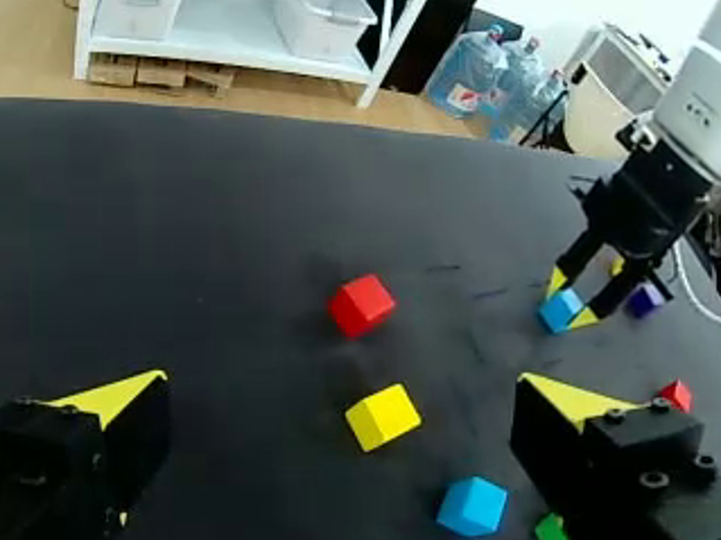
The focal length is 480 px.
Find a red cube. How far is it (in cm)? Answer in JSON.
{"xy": [360, 303], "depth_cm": 31.7}
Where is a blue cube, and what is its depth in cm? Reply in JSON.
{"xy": [471, 511], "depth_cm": 24.0}
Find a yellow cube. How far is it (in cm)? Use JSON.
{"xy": [380, 416], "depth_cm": 26.6}
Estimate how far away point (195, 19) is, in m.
1.598
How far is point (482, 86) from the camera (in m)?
2.114
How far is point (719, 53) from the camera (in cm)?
25.6
